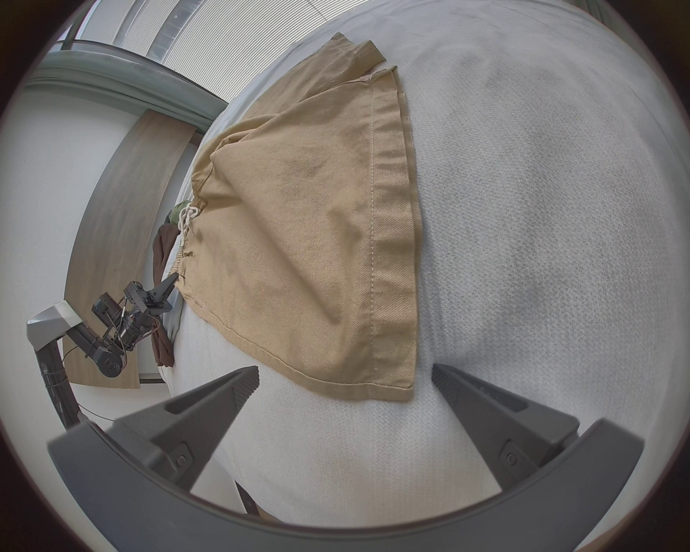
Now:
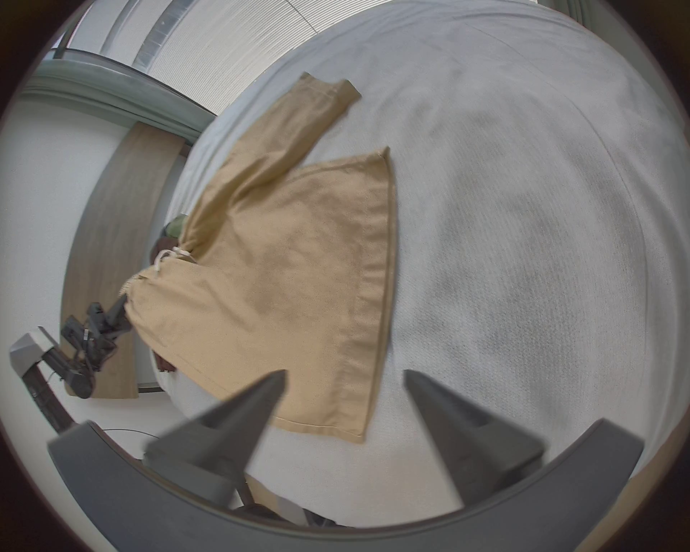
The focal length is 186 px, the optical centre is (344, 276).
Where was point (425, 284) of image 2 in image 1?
[501, 284]
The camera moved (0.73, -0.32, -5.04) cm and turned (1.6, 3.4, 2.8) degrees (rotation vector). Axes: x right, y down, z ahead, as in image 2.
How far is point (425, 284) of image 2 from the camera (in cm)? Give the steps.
Same point in image 1: (501, 284)
Lens distortion: too large to triangulate
Depth ≈ 11.5 cm
